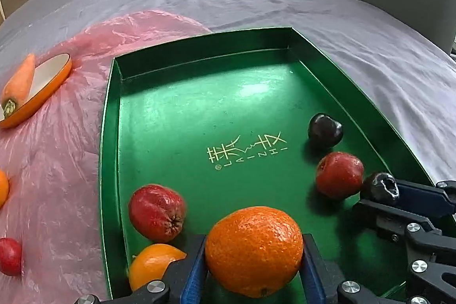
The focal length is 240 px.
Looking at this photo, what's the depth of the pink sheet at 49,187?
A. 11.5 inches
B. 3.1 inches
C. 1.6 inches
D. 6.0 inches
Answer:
D.
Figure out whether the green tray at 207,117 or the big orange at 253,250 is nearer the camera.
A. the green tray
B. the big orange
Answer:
B.
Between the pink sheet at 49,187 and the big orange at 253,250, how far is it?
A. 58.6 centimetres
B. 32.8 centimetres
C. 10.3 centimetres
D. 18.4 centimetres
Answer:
D.
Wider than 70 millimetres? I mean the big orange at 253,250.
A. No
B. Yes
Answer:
A.
